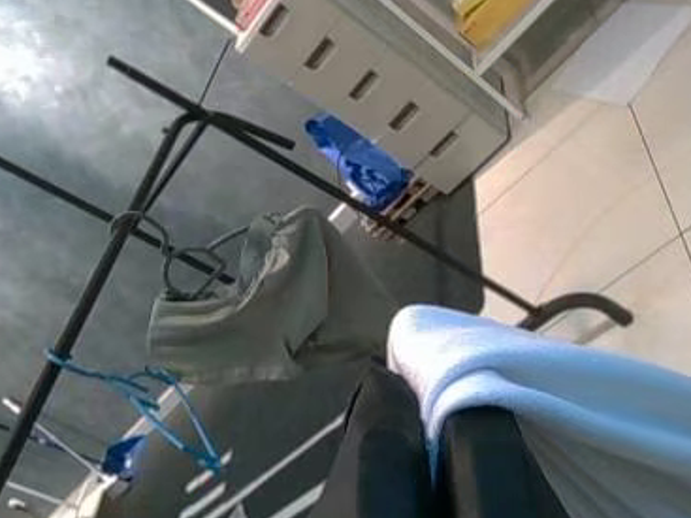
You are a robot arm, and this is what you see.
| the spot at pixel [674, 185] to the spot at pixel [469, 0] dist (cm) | 74.4 |
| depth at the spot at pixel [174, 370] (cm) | 107.8 |
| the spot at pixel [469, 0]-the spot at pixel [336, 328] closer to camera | spot at pixel [336, 328] |
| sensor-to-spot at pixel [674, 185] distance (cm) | 147.0 |
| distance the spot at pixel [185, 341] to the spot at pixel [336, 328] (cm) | 21.4 |
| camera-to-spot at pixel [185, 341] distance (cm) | 105.2 |
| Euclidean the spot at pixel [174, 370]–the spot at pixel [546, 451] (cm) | 102.6 |
